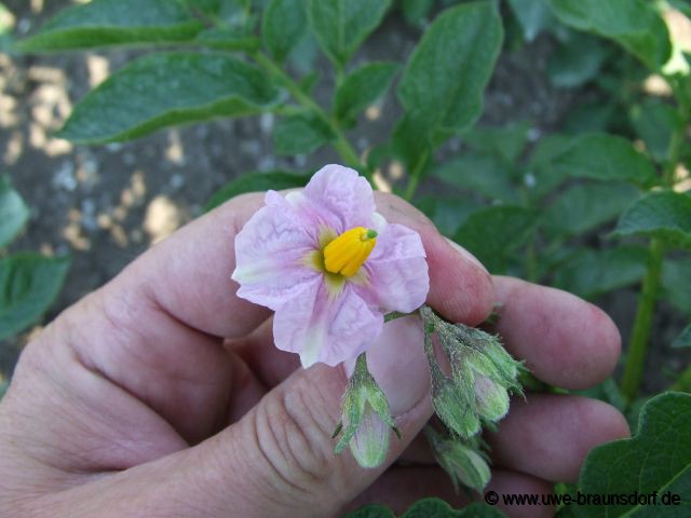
(1) Which is farther out, point (104, 31) or the pink potato flower @ (329, 267)? Reply in plain English.
Solution: Point (104, 31) sits farther back.
(2) Point (484, 51) or the yellow anther cone @ (349, 250): which one is nearer the camera? Reply in plain English.
Solution: Closer: the yellow anther cone @ (349, 250)
(3) Is point (346, 103) more than 5.9in from where the picture was taken?
Solution: yes
